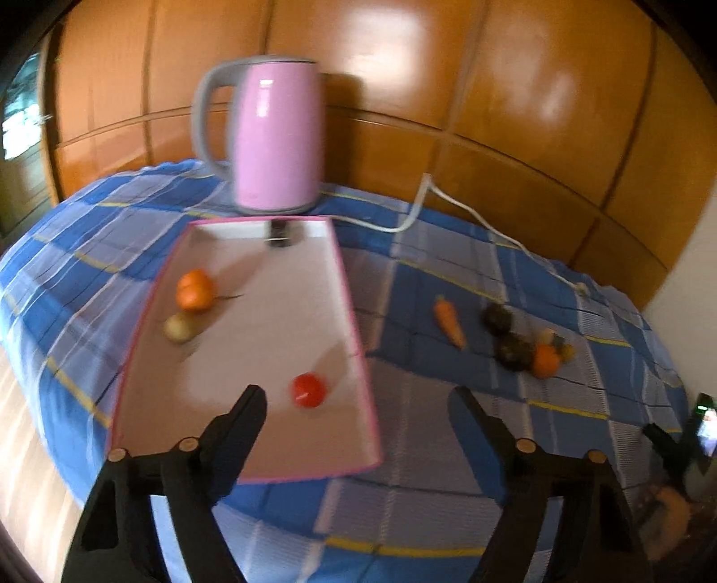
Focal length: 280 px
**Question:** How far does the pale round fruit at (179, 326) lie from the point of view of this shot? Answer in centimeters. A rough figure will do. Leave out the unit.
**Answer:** 20

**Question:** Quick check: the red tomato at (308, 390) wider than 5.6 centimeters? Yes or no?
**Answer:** no

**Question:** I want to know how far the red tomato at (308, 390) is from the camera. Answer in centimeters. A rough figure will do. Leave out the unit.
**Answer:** 18

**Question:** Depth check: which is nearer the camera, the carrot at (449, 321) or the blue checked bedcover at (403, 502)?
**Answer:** blue checked bedcover

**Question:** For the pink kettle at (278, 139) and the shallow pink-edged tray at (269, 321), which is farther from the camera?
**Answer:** pink kettle

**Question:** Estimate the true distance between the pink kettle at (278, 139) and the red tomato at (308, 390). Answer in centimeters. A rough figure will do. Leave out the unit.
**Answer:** 31

